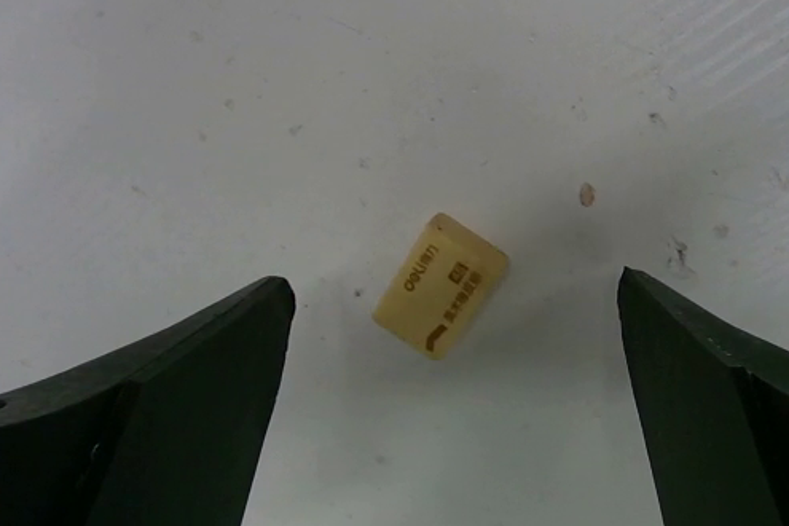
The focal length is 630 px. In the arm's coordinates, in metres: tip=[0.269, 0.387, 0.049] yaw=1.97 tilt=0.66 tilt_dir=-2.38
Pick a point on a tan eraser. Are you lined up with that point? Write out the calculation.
Tan eraser: at (450, 271)
Where the gripper would land if lowered vertically: (462, 277)
Gap right in the image ≈ -0.003 m
Gap up in the image ≈ 0.001 m
Image right, in the arm's axes = (cos(yaw), sin(yaw)) = (cos(1.97), sin(1.97)) = (-0.389, 0.921)
Image up, in the arm's axes = (-sin(yaw), cos(yaw)) = (-0.921, -0.389)
Move = gap right × image right + gap up × image up = -0.003 × (-0.389, 0.921) + 0.001 × (-0.921, -0.389) = (0.000, -0.003) m
Goal = tip + move = (0.269, 0.387) + (0.000, -0.003) = (0.269, 0.384) m
Length of the move = √(0.000² + (-0.003)²) = 0.003 m
Lined up (within 0.02 m)? 0.003 < 0.02, so yes
